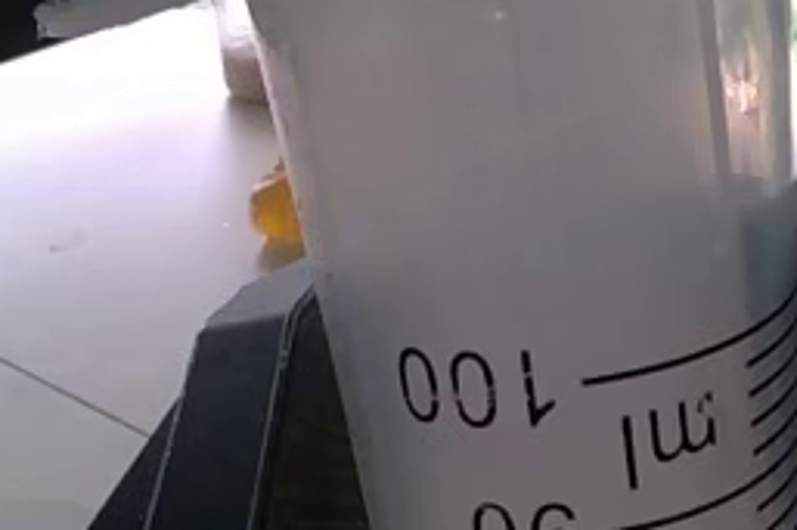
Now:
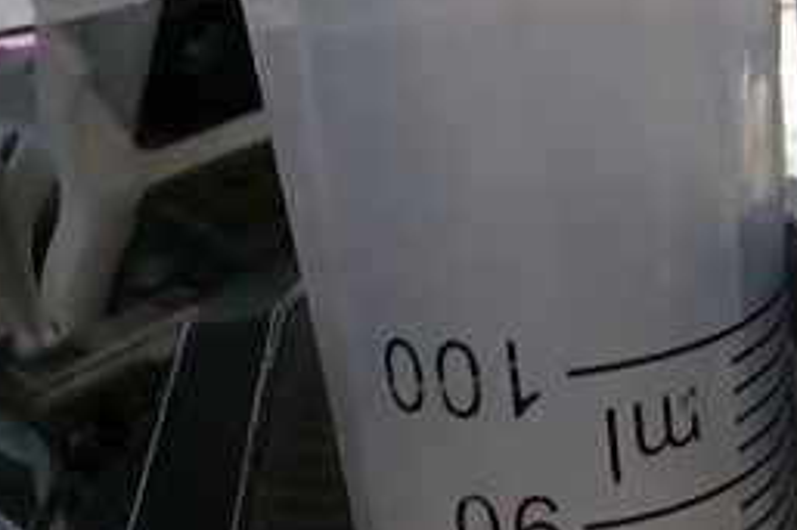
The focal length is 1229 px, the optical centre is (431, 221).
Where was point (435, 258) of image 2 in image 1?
moved
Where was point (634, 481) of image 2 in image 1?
moved
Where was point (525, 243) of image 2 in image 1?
moved
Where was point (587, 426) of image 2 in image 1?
moved
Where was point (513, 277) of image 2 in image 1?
moved
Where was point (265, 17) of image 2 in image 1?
on the gripper
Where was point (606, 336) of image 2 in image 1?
moved
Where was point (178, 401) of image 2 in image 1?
on the gripper
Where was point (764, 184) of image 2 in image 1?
on the gripper
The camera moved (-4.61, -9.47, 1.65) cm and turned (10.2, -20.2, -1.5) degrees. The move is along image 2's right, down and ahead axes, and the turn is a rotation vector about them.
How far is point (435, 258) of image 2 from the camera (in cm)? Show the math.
Match in image 1: it moved, so can't triangulate
Depth ≈ 7.6 cm
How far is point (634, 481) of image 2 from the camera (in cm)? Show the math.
Match in image 1: it moved, so can't triangulate
Depth ≈ 7.8 cm
